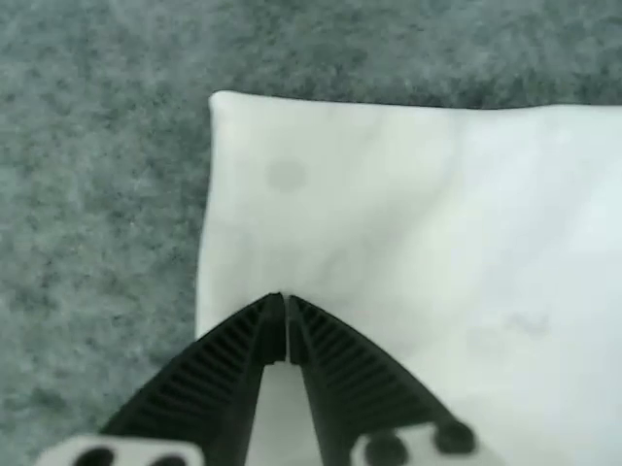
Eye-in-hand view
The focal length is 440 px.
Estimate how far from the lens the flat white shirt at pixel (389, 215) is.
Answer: 13.2 centimetres.
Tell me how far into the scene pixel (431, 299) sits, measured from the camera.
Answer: 13.6 centimetres.
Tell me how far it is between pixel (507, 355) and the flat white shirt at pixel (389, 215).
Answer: 6.0 centimetres.
